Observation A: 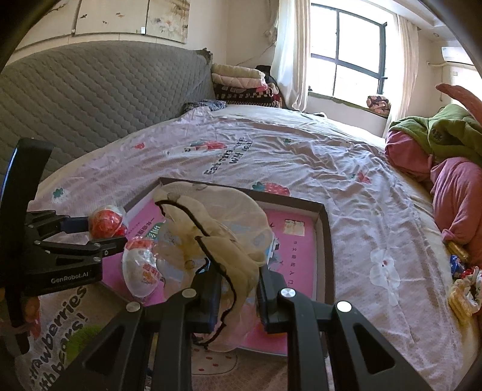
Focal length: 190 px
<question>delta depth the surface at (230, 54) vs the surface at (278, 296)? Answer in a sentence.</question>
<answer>The surface at (230, 54) sits deeper in the scene than the surface at (278, 296), by 1867 millimetres.</answer>
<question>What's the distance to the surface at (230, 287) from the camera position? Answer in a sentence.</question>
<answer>The camera sees the surface at (230, 287) at a depth of 86 millimetres.</answer>
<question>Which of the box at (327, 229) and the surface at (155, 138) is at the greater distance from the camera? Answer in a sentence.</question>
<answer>Ranking the box at (327, 229) and the surface at (155, 138) by depth, the farther comes out as the surface at (155, 138).</answer>
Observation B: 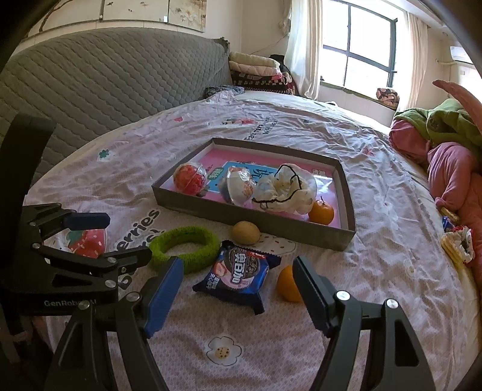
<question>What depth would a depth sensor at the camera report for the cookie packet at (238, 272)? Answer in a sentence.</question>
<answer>The cookie packet at (238, 272) lies at roughly 168 millimetres from the camera.</answer>
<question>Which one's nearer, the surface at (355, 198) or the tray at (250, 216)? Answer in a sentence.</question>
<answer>Of the tray at (250, 216) and the surface at (355, 198), the one nearer the lens is the tray at (250, 216).</answer>
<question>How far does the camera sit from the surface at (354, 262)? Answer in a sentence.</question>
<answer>The range from the camera to the surface at (354, 262) is 199 millimetres.</answer>
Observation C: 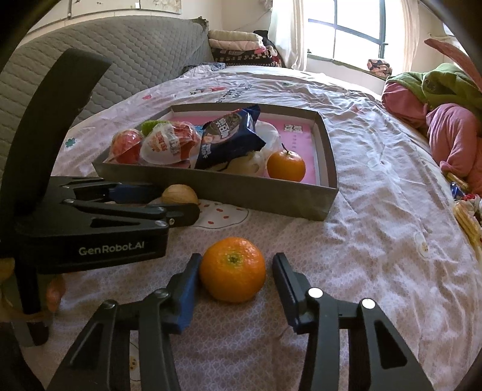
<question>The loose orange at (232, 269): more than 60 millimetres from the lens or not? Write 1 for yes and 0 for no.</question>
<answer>1</answer>
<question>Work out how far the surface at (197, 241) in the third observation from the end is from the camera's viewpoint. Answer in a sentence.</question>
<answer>The depth at the surface at (197, 241) in the third observation from the end is 91 millimetres.</answer>
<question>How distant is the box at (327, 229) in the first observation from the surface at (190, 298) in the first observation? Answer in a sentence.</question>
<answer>The vector from the surface at (190, 298) in the first observation to the box at (327, 229) in the first observation has a length of 215 millimetres.</answer>
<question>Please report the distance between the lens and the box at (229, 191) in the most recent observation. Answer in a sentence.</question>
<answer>Measured from the camera, the box at (229, 191) in the most recent observation is 162 millimetres away.</answer>
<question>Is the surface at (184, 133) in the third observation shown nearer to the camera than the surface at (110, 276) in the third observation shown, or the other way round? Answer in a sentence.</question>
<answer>When the surface at (110, 276) in the third observation shown and the surface at (184, 133) in the third observation shown are compared by distance to the camera, the closer is the surface at (110, 276) in the third observation shown.</answer>
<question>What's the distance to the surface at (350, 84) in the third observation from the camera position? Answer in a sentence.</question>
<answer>Looking through the camera, the surface at (350, 84) in the third observation is about 944 millimetres away.</answer>
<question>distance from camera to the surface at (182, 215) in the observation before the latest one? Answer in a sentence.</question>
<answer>The camera sees the surface at (182, 215) in the observation before the latest one at a depth of 270 millimetres.</answer>
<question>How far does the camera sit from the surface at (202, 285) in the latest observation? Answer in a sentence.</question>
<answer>The depth at the surface at (202, 285) in the latest observation is 110 millimetres.</answer>
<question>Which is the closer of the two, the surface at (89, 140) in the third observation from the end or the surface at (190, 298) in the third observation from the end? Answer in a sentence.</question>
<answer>Weighing the surface at (89, 140) in the third observation from the end against the surface at (190, 298) in the third observation from the end for camera distance, the nearer is the surface at (190, 298) in the third observation from the end.</answer>
